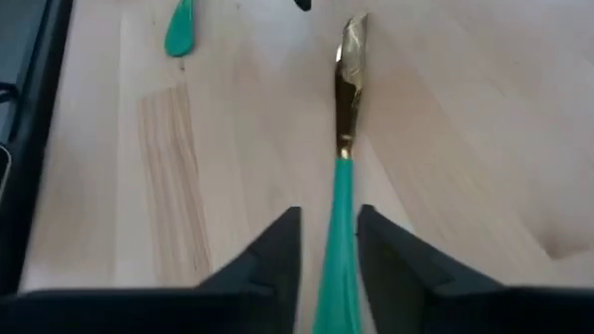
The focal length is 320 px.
Relative to the camera, is the spot at (502, 20) farther off than the spot at (475, 243)?
Yes

What's the z-distance of the gold blade at pixel (349, 87) from the camera? In cm, please. Roughly is fine. Digits only.
17

What's the z-distance of the spot at (447, 115) from the camera? In cm, please. Roughly is fine. Digits only.
16

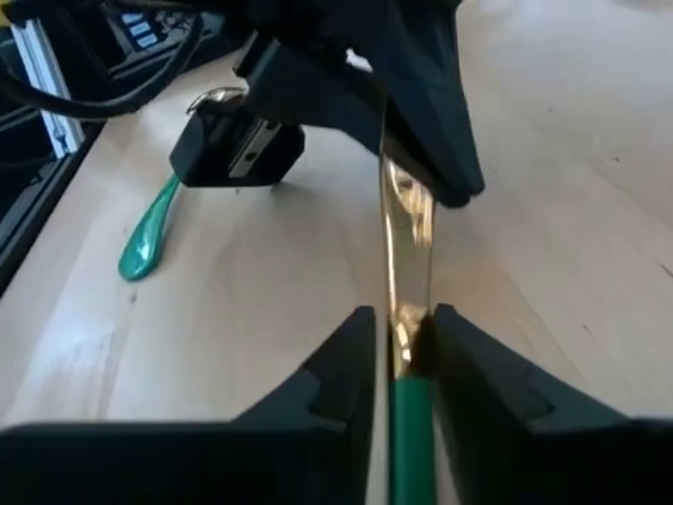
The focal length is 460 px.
Relative to the camera, is the knife at pixel (405, 223) farther off than the spot at (473, 462)?
Yes

What's the z-distance of the spot at (258, 432) from the camera? In cm, please. Roughly is fine. Digits only.
3

What's the z-distance of the spot at (359, 429) from the camera? In cm, please. Roughly is fine. Digits only.
7

